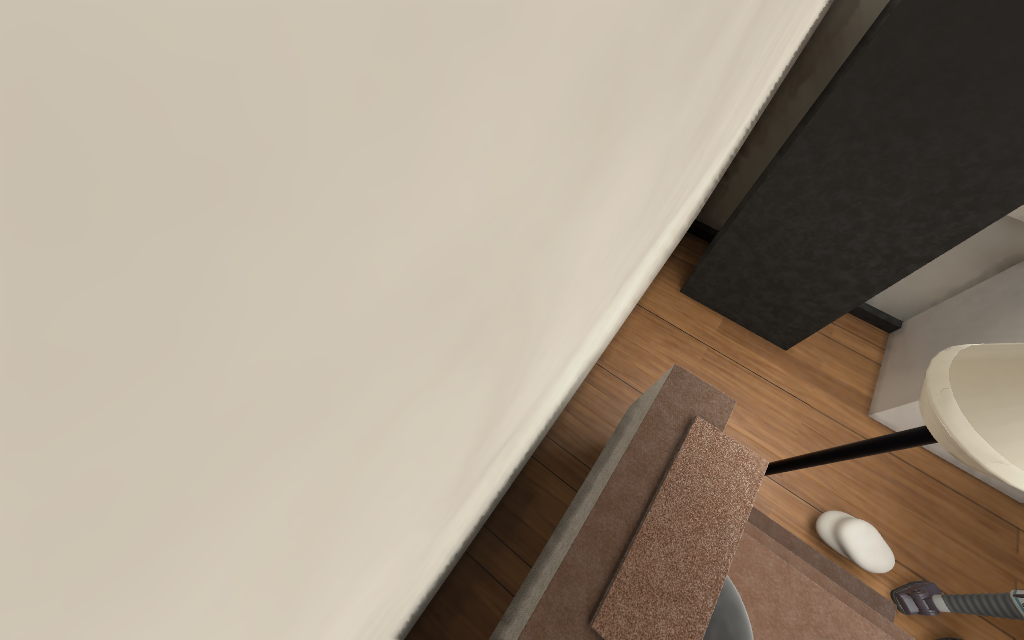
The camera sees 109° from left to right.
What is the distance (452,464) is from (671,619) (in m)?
0.88

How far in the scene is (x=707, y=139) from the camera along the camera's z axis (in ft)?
1.94

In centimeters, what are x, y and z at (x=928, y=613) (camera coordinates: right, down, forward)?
(174.3, 122.8, 153.5)

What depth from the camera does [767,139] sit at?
2102 millimetres

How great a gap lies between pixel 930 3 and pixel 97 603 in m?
1.89

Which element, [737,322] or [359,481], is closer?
[359,481]

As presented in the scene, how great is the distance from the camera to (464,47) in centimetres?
8.7

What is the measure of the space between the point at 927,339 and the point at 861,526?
1135 millimetres

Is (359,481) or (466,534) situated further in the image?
(466,534)

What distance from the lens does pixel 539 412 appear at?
2.733 ft

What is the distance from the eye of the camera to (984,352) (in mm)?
685

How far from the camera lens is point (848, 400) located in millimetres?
2084

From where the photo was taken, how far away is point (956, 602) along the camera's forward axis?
1.48 metres

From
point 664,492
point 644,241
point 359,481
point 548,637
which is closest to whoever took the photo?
point 359,481

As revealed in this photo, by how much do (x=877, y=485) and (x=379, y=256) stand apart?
2727 mm

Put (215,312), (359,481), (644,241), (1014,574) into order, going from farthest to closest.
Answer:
(1014,574) → (644,241) → (359,481) → (215,312)

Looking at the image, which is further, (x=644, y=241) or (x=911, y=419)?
(x=911, y=419)

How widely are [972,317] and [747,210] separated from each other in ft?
4.06

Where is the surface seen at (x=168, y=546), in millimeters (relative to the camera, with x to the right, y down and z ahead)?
(-92, 61, 98)

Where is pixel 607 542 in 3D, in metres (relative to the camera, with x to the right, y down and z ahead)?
(0.248, 0.577, 0.952)

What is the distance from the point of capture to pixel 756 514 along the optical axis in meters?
1.59

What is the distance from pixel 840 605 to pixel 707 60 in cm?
172.5

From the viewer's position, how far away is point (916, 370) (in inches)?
75.69
